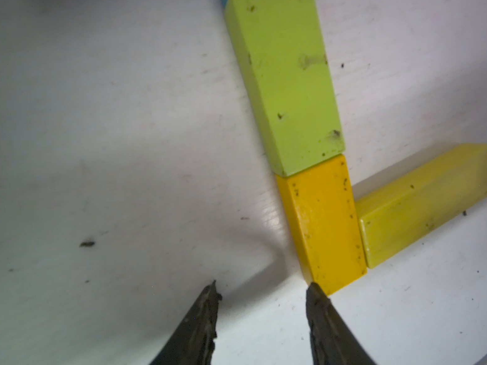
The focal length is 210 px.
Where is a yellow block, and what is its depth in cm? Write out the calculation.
Location: (417, 203)
Opposite edges: (409, 172), (440, 225)
Span in pixels = √((440 − 409)² + (225 − 172)²) = 61 px
True span ≈ 3.1 cm
Distance from the camera = focal length × true span / span in pixels = 210 × 3.1 / 61 = 10.7 cm
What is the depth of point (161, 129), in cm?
7.9
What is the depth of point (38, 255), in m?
0.075
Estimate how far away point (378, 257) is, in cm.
10.4
